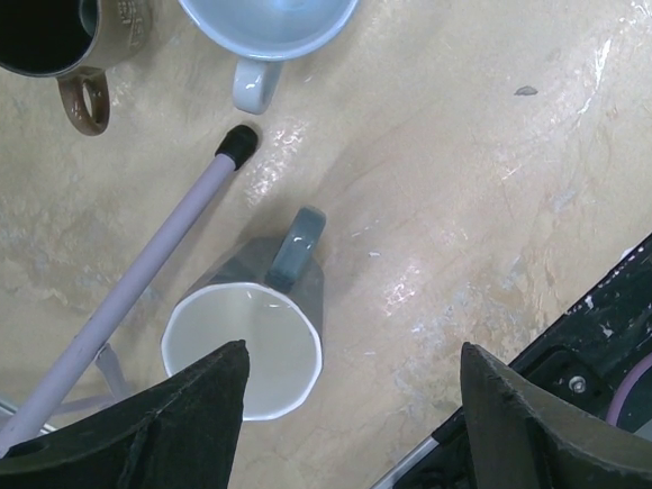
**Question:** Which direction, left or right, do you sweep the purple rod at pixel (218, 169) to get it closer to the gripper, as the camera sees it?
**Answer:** Right

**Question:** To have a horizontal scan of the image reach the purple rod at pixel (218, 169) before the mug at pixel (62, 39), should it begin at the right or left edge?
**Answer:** Right

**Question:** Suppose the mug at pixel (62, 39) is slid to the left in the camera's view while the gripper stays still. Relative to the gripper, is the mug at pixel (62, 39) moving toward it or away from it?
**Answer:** Away from it

